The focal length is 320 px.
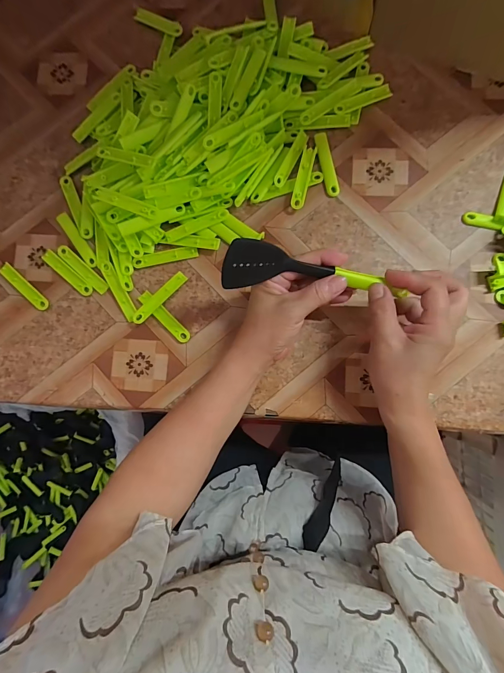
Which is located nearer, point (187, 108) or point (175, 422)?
point (175, 422)

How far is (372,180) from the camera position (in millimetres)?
373

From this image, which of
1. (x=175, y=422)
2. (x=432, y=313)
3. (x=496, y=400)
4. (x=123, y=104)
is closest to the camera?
(x=432, y=313)

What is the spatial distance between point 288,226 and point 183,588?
0.350m

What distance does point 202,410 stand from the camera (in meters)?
0.304

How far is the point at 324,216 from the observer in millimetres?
372

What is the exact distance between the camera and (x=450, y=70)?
0.378 m

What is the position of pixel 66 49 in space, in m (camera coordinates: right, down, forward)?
(-0.236, -0.365, 0.410)

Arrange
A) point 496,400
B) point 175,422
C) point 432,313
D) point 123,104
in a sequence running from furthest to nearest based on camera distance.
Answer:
1. point 123,104
2. point 496,400
3. point 175,422
4. point 432,313

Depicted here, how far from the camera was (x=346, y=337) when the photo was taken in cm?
35.4

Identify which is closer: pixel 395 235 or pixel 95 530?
pixel 95 530

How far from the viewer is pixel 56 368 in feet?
1.229

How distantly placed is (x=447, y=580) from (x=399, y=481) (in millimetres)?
86

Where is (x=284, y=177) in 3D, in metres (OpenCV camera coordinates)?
(0.037, -0.182, 0.370)

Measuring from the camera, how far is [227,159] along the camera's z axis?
35.8cm

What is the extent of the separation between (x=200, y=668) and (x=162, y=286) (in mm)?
317

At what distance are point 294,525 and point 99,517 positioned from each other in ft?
0.689

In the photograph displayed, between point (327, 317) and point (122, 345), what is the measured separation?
23.6 cm

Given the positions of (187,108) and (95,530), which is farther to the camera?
(187,108)

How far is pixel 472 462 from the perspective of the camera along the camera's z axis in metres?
0.818

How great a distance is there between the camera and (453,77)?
377 mm

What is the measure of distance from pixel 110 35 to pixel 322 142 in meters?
0.305

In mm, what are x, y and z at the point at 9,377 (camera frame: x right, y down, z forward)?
(-282, 48, 375)
